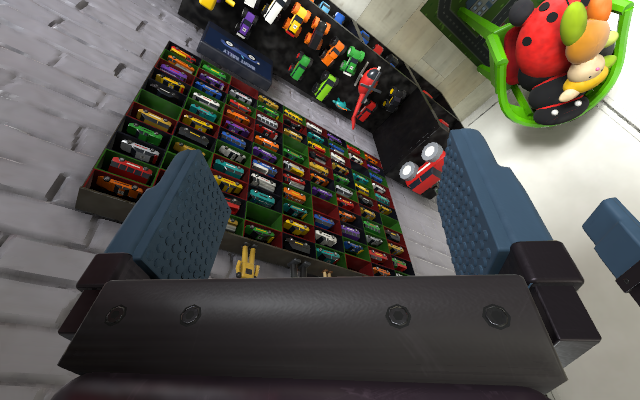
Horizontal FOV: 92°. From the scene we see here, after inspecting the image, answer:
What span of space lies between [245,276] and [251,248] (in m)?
0.072

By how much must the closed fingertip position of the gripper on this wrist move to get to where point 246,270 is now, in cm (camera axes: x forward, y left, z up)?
(49.0, 14.9, -15.1)

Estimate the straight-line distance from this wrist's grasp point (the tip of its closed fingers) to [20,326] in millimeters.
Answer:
536

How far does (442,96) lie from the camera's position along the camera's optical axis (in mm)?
1693

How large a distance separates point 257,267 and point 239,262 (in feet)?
0.132

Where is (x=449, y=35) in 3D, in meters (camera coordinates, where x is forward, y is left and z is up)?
(1.499, -0.626, 0.795)

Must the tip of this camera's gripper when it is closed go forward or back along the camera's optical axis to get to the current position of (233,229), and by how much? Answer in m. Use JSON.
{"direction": "forward", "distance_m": 0.546}

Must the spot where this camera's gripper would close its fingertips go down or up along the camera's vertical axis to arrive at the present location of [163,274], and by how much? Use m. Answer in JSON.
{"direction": "down", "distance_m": 0.033}

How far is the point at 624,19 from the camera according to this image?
42.01 inches

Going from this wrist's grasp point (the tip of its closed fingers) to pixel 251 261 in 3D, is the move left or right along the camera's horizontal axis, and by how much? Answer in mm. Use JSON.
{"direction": "left", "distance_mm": 144}

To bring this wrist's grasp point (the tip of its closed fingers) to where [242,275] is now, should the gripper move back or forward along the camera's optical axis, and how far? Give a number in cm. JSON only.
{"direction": "forward", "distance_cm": 48.2}

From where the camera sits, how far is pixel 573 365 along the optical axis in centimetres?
109.4

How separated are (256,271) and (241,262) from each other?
0.037 m

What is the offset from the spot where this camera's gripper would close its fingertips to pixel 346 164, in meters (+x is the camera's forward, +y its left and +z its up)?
(1.042, -0.098, 0.124)

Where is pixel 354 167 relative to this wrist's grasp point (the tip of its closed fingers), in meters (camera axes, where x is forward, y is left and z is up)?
(1.075, -0.132, 0.116)

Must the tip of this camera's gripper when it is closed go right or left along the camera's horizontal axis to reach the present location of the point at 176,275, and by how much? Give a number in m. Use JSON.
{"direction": "left", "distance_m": 0.050}

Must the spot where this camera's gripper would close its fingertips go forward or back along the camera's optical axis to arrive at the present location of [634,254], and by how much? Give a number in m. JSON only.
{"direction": "forward", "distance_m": 0.091}

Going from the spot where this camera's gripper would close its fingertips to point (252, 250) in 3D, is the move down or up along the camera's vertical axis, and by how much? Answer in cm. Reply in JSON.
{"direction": "down", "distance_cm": 11.8}

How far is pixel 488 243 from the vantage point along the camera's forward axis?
0.081 m

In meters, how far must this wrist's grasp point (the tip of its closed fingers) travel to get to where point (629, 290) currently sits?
0.261
